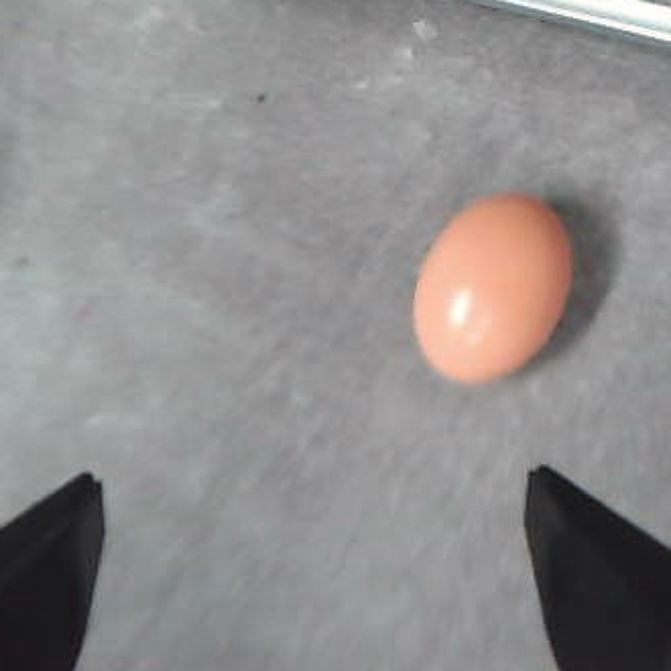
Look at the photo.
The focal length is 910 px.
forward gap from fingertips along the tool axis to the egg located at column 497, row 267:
0.14 meters
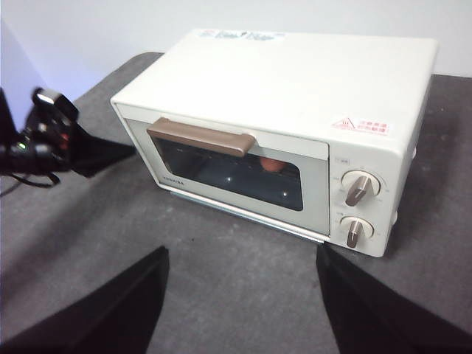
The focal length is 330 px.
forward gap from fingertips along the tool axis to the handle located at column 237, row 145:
0.23 meters
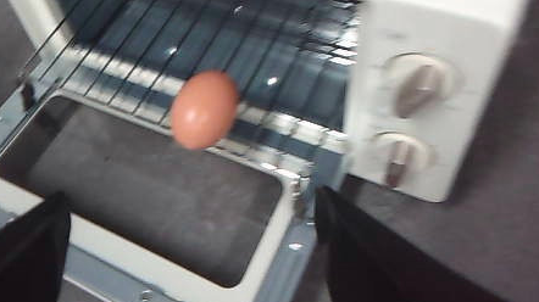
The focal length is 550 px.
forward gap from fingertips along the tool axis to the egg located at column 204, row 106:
0.25 meters
